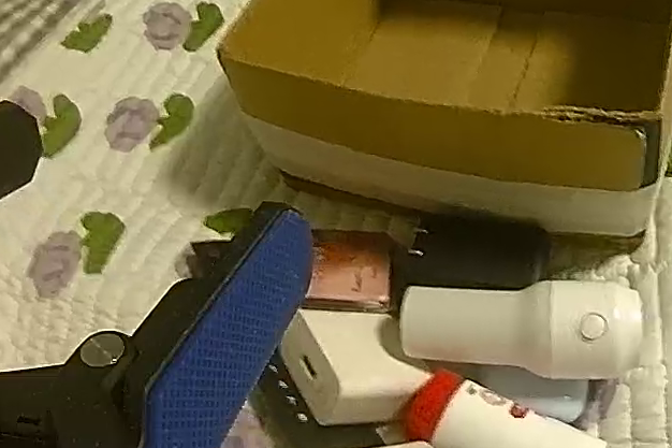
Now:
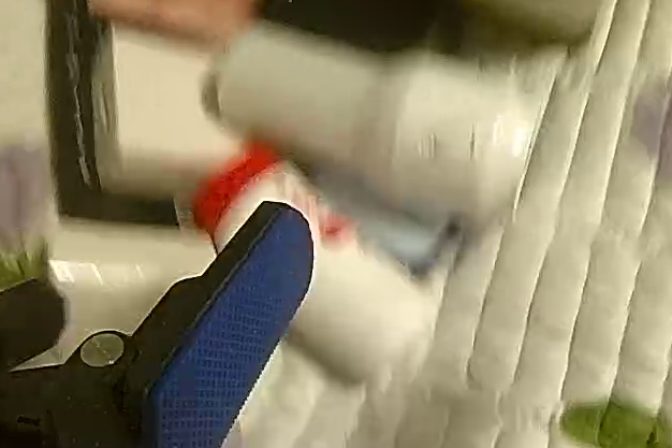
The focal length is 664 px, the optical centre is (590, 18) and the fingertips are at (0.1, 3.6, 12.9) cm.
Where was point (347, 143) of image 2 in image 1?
[512, 353]
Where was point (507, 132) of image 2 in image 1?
[626, 316]
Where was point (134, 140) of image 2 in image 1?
[353, 386]
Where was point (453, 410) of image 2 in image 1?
out of view
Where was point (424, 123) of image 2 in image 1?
[570, 325]
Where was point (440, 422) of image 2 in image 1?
out of view
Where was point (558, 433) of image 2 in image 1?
out of view
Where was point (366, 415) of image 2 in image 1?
out of view
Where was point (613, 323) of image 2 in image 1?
out of view
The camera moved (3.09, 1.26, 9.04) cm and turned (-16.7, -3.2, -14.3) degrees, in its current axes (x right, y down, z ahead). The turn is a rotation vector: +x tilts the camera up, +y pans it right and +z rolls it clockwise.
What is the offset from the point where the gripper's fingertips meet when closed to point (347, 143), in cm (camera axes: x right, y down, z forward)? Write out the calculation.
In image 1: (512, 353)
Lens distortion: noticeable, but triangulation still works here
Without the rotation = (512, 353) rotated by (16.7, 3.2, 14.3) degrees = (505, 115)
Shift in x = 505 - 347 = 158 px
Pixels from centre = 505 - 590 = -85 px
Depth = (focal length * move right - pixels from centre * move ahead) / shift = (664 * 3.09 - (-85) * 9.04) / 158 = (2051.76 - (-768.4)) / 158 = 2820.16 / 158 = 17.8 cm
Right of the camera ≈ -7.0 cm
Down from the camera ≈ 3.6 cm
Offset = (right, down, depth) - fingertips = (-7.0, 3.6, 17.8) - (0.1, 3.6, 12.9) = (-7.1, 0.0, 4.9) cm
Would the fingertips close on that exact spot? no
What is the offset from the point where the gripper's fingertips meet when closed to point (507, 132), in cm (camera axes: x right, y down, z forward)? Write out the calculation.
In image 1: (626, 316)
Lens distortion: noticeable, but triangulation still works here
Without the rotation = (626, 316) rotated by (16.7, 3.2, 14.3) degrees = (613, 111)
Shift in x = 613 - 507 = 106 px
Pixels from centre = 613 - 590 = 23 px
Depth = (focal length * move right - pixels from centre * move ahead) / shift = (664 * 3.09 - 23 * 9.04) / 106 = (2051.76 - 207.92) / 106 = 1843.84 / 106 = 17.4 cm
Right of the camera = (x - centre x) * depth / focal length = (507 - 590) * 17.4 / 664 = -2.2 cm
Down from the camera = (y - centre y) * depth / focal length = (132 - 18) * 17.4 / 664 = 3.0 cm
Offset = (right, down, depth) - fingertips = (-2.2, 3.0, 17.4) - (0.1, 3.6, 12.9) = (-2.3, -0.6, 4.5) cm
Would the fingertips close on that exact spot? no
